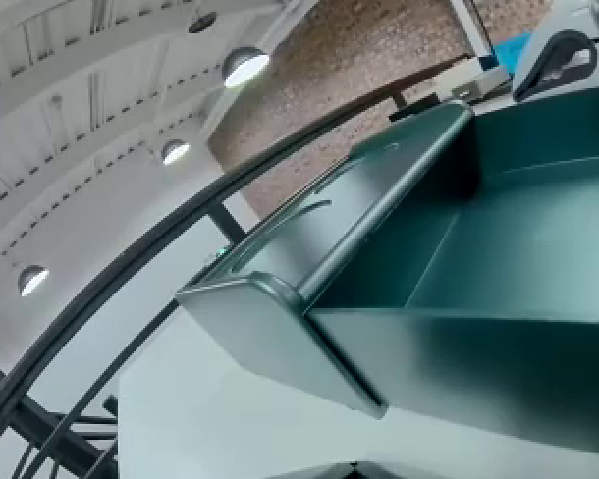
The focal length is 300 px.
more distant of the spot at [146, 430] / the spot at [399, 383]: The spot at [146, 430].
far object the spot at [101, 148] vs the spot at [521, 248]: The spot at [101, 148].
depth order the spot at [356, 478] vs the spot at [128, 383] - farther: The spot at [128, 383].
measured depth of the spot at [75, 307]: 75 centimetres.
